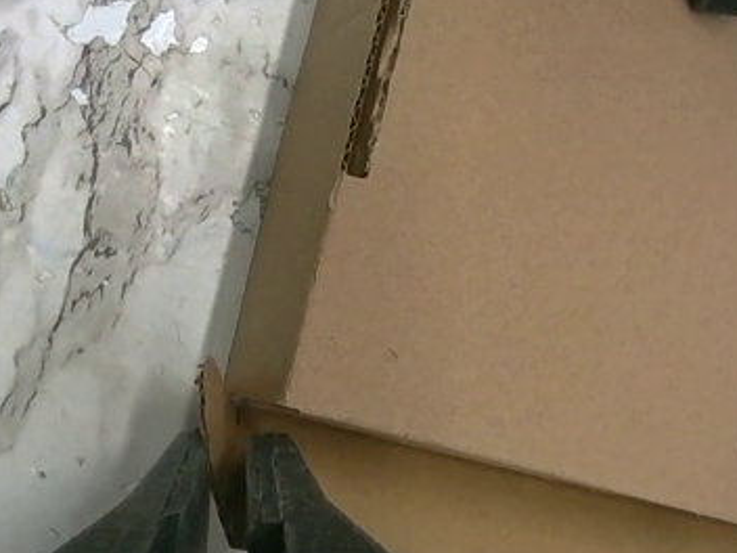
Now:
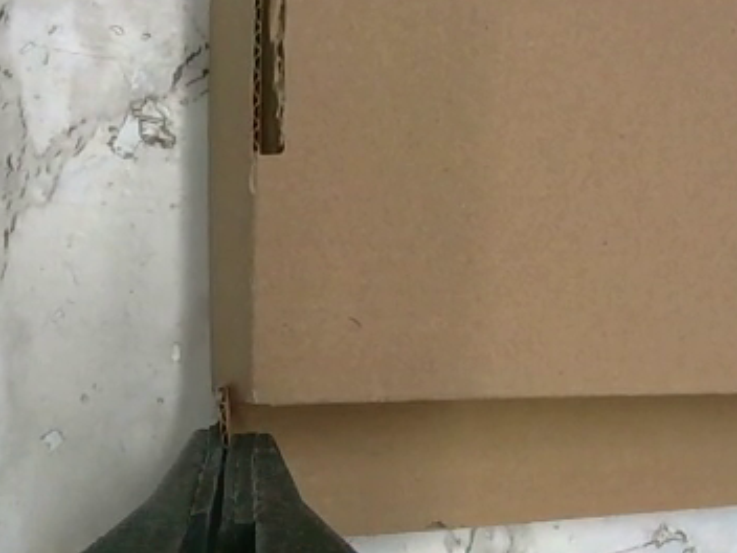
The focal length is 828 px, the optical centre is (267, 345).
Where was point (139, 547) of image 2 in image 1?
on the gripper
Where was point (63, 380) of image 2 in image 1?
[153, 433]
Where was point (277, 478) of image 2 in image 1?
on the gripper
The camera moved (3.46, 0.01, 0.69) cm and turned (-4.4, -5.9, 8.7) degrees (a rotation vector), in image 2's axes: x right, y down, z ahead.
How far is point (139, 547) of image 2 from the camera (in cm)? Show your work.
Match in image 1: it moves with the camera, so can't triangulate
Estimated depth ~ 9.1 cm
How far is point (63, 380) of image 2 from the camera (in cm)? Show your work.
Match in image 1: (153, 433)
Lens distortion: small
Corrected for the turn = (153, 433) rotated by (4.4, 5.9, -8.7) degrees = (249, 378)
Disparity in x = 249 - 63 = 186 px
Pixels from centre = 249 - 267 = -18 px
Depth = (focal length * move right - pixels from centre * move ahead) / disparity = (828 * 3.46 - (-18) * 0.69) / 186 = (2864.88 - (-12.42)) / 186 = 2877.3 / 186 = 15.5 cm
